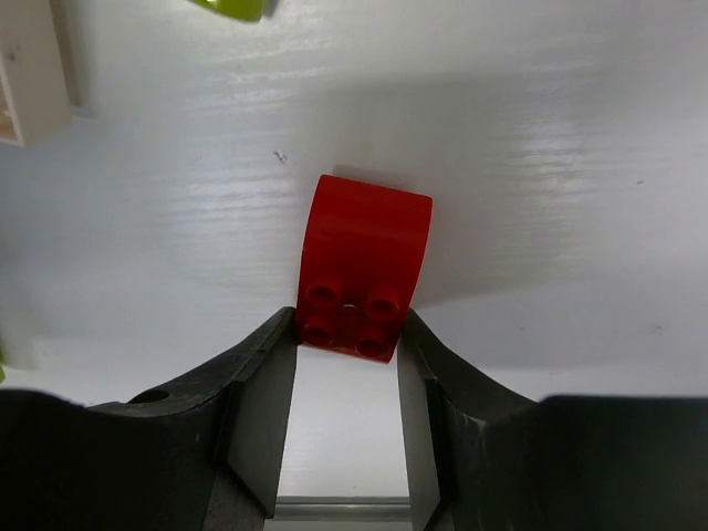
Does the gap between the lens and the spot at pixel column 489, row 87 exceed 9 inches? no
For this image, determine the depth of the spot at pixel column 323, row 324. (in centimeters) 12.7 centimeters
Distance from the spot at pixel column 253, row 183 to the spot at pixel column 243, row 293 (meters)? 0.044 meters
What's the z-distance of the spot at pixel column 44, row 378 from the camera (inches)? 7.6 inches
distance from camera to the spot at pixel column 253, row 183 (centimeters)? 12.9 centimeters
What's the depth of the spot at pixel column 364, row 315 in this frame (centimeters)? 12.7 centimeters
